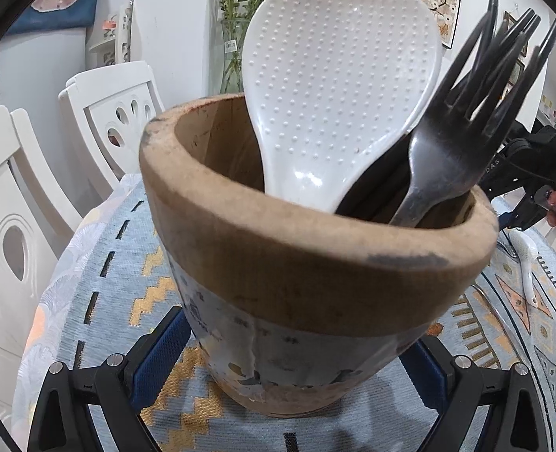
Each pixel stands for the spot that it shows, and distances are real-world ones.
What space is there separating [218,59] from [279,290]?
0.871 m

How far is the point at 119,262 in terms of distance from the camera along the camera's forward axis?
0.163m

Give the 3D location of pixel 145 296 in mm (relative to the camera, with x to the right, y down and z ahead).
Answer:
(-94, 48, 147)

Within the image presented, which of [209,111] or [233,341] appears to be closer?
[233,341]

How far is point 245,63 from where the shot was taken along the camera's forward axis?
0.233ft

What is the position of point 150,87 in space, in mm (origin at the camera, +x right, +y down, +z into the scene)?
(-345, -376, 508)

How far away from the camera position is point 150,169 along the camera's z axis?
35 mm

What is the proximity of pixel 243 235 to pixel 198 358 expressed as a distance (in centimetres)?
13.0

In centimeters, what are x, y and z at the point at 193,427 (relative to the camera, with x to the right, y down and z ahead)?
(-4.6, 10.4, 8.8)

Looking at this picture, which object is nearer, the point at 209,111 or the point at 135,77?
the point at 209,111

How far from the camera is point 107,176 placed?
0.317m

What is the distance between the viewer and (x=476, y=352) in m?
0.121

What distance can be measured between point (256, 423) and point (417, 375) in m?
0.084

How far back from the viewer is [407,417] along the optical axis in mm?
93

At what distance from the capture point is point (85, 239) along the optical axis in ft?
0.594

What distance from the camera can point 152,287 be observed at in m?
0.154

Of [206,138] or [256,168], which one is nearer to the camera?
[206,138]

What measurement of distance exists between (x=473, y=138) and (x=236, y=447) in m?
0.160

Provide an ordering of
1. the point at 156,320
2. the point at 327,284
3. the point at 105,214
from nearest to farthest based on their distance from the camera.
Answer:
the point at 327,284, the point at 156,320, the point at 105,214

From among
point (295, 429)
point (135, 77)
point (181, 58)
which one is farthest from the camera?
point (181, 58)

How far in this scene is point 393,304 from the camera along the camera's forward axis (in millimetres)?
29

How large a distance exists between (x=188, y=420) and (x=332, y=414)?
0.257ft

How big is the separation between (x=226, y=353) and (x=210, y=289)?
2.8 centimetres
